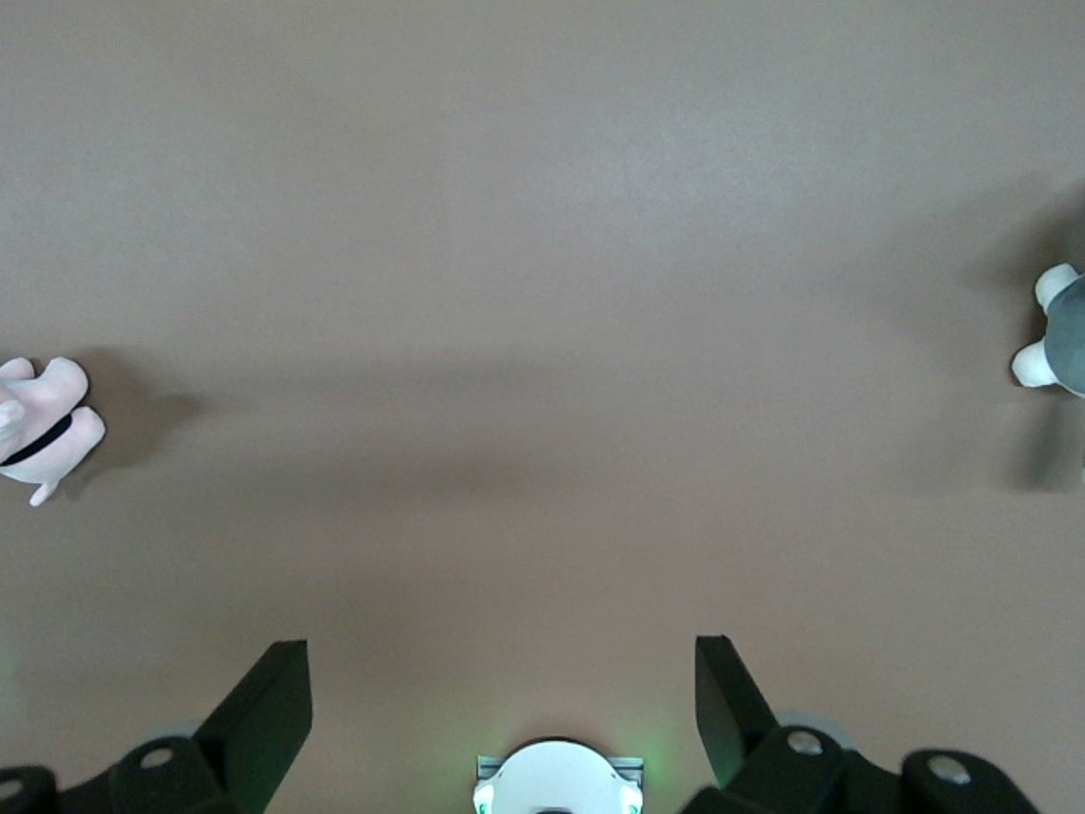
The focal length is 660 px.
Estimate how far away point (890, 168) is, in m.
0.574
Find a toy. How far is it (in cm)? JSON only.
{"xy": [46, 436], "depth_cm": 61.5}
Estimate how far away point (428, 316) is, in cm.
62.2
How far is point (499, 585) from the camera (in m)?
0.686
